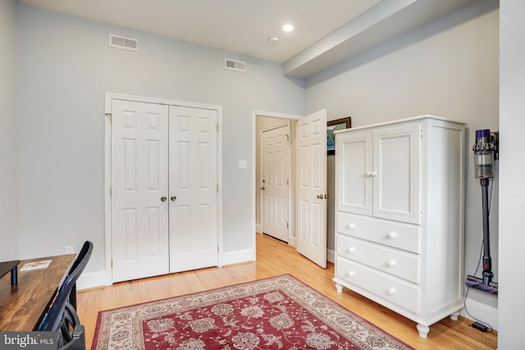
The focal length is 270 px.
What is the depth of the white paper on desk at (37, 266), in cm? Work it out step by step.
Edges: (20, 268), (50, 263)
Real span ≈ 17.2 cm
Span in pixels = √((50 - 20)² + (268 - 263)²) = 30 px
Depth = focal length · real span / span in pixels = 270 · 17.2 / 30 = 154.8 cm
